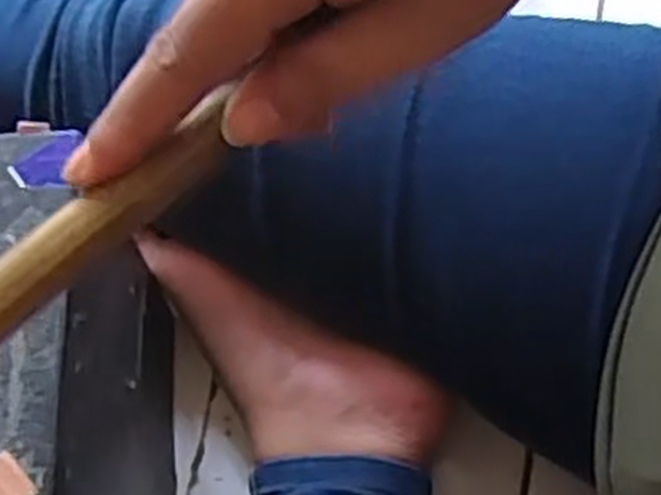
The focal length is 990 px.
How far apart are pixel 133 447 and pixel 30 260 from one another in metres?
0.309

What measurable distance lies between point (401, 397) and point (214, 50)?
0.935ft

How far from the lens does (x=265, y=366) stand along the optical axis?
50.3 cm

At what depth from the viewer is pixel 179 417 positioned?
1.776 feet

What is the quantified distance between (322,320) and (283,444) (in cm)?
6.5

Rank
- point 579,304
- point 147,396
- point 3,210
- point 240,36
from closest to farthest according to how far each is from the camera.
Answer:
point 240,36, point 3,210, point 579,304, point 147,396

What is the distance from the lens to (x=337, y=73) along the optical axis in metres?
0.240

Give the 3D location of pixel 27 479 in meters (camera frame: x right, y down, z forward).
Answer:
(-0.100, 0.077, 0.332)

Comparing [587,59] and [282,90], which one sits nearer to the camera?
[282,90]

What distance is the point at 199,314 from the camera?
516mm

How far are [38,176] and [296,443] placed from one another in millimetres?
189

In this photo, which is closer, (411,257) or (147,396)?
(411,257)

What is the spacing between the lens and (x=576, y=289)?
0.416 m

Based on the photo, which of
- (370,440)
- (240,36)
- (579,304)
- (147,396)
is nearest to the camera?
(240,36)

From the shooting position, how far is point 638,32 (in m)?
0.464

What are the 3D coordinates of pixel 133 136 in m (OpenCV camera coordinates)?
(-0.047, -0.026, 0.240)

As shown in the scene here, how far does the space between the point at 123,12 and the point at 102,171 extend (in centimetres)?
26.5

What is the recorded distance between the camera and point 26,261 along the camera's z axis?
9.43 inches

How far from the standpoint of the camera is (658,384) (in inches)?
13.88

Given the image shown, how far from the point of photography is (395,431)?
0.480 meters

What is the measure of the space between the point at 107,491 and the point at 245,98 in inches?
13.20

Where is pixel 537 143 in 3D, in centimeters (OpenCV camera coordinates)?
(9.1, -4.6, 42.9)

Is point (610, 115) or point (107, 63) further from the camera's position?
point (107, 63)
